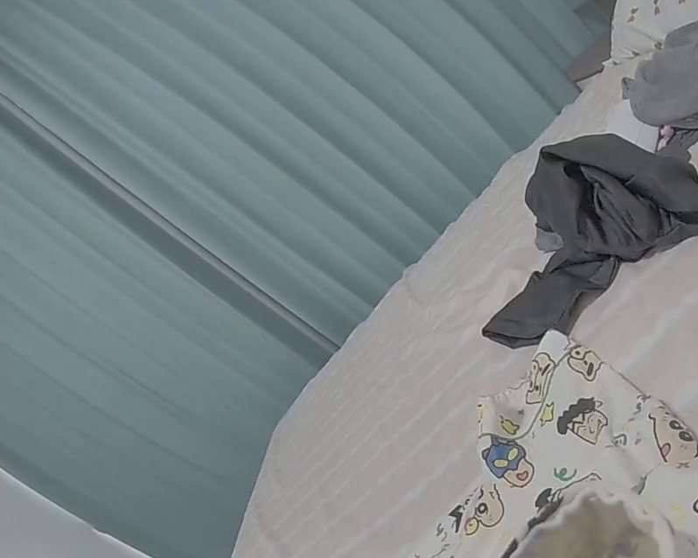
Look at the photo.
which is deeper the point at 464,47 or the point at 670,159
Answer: The point at 464,47 is deeper.
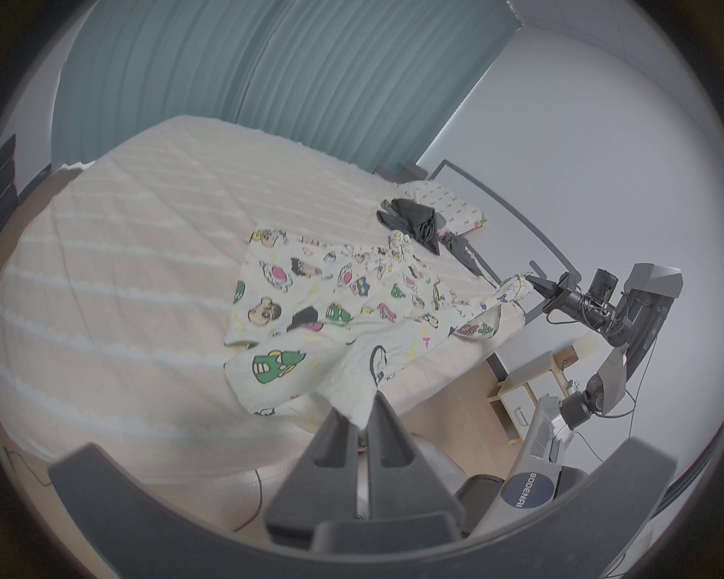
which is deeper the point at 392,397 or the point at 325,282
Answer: The point at 325,282 is deeper.
